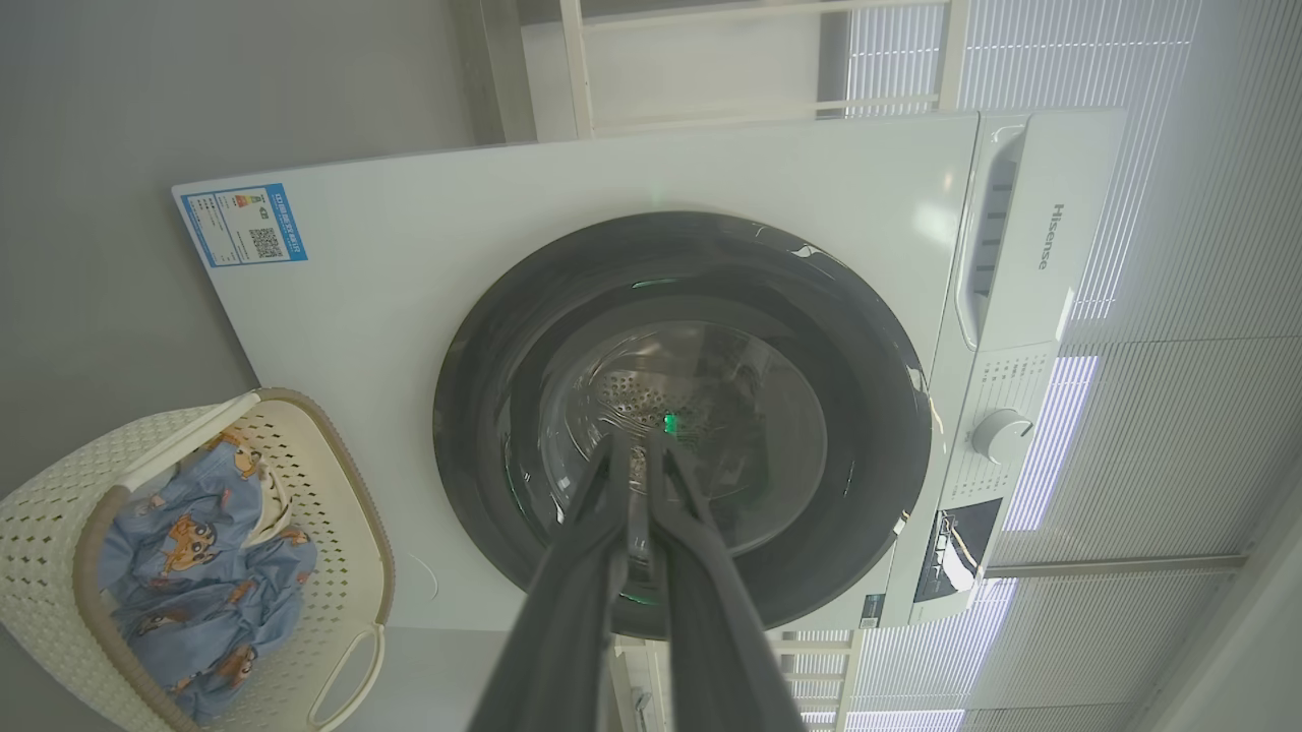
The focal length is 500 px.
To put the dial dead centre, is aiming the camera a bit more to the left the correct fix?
no

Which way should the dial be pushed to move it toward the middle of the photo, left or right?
left

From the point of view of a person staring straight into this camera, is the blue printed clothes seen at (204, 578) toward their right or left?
right

